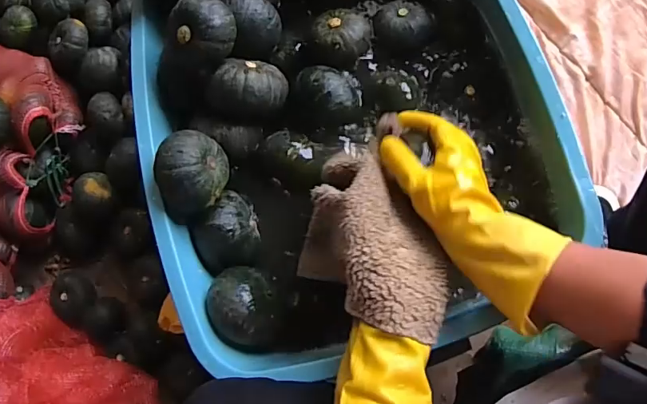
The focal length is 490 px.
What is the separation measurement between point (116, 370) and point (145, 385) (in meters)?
0.053

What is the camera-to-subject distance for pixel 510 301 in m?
0.378

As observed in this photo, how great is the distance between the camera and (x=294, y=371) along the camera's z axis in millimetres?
473

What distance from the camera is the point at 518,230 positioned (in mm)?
390

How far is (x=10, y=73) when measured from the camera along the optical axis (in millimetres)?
784

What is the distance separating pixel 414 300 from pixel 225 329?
0.220m

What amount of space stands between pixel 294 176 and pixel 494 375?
32.6 cm

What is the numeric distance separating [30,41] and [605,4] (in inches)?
45.22

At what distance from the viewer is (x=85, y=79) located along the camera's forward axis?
33.83 inches

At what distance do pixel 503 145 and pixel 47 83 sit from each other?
31.81 inches

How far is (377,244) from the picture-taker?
1.345 feet

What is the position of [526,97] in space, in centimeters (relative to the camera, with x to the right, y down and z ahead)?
(24.0, -12.1, 53.9)

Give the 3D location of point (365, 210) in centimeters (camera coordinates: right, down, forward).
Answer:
(3.6, 0.7, 42.4)

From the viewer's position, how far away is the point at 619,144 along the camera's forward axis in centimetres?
71.0

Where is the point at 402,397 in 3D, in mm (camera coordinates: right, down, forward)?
(59, 162, 378)

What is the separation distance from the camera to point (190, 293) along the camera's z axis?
520mm

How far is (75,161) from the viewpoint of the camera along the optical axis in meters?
0.868
